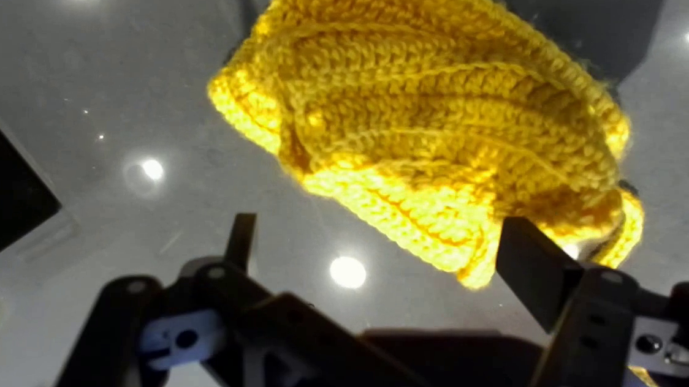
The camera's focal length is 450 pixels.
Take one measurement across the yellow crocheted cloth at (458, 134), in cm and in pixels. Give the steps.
Real span ≈ 20.4 cm
Opposite edges: (270, 5), (628, 252)
Span in the image = √((628 − 270)² + (252 − 5)²) = 435 px
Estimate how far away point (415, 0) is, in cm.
17.8
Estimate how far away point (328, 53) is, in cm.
17.1
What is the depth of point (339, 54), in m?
0.172
